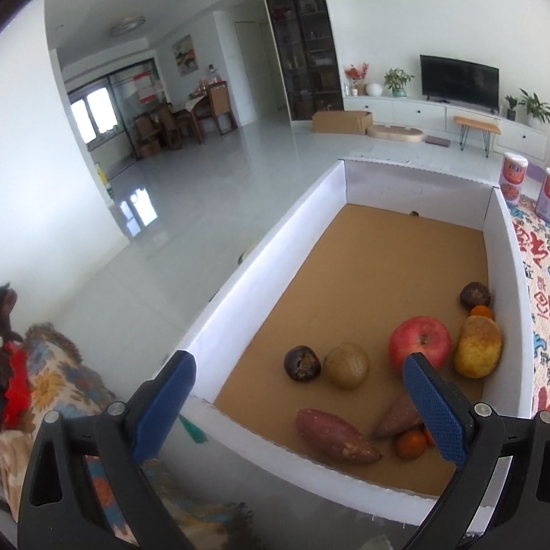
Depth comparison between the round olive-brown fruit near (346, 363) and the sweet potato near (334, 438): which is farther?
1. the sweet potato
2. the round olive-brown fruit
2.
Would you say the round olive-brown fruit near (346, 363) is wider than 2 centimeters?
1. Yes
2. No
1.
